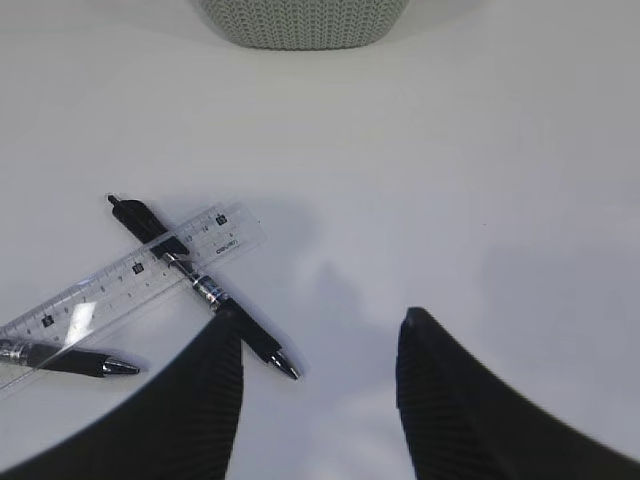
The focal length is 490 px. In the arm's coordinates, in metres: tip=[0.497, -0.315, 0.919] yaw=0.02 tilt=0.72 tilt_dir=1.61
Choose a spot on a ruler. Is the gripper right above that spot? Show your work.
Ruler: pixel (130, 270)
Where the gripper would land: (317, 346)
Offset right in the picture ≈ -0.098 m
Offset up in the picture ≈ 0.041 m
Picture right, in the arm's axes = (cos(yaw), sin(yaw)) = (cos(0.02), sin(0.02)) = (1.000, 0.020)
Picture up, in the arm's axes = (-sin(yaw), cos(yaw)) = (-0.020, 1.000)
Move = offset right × picture right + offset up × picture up = -0.098 × (1.000, 0.020) + 0.041 × (-0.020, 1.000) = (-0.099, 0.039) m
Goal = tip + move = (0.497, -0.315) + (-0.099, 0.039) = (0.398, -0.276) m
Length of the move = √((-0.099)² + 0.039²) = 0.106 m
Lined up (within 0.02 m)? 0.106 ≥ 0.02, so no
